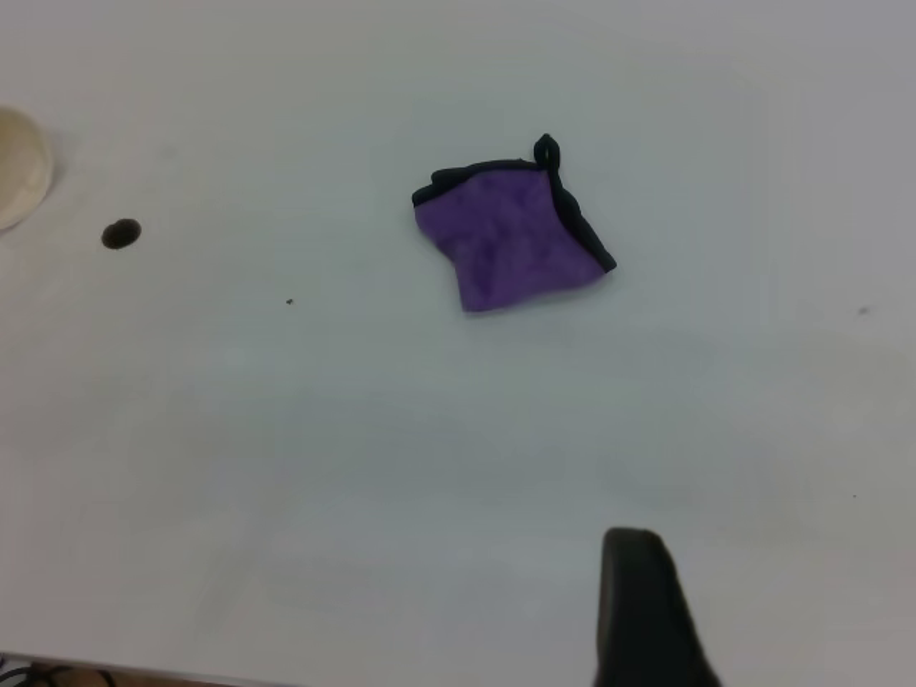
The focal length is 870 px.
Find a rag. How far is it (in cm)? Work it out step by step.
Pixel: (511, 238)
Opposite edges: (449, 259), (573, 197)
Size in pixels = √((573 - 449)² + (259 - 197)²) = 139 px
True size ≈ 9.8 cm
Depth = focal length · true size / size in pixels = 870 · 9.8 / 139 = 61.3 cm
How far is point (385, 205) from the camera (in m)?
0.631
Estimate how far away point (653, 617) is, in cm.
10.0
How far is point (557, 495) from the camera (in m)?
0.500
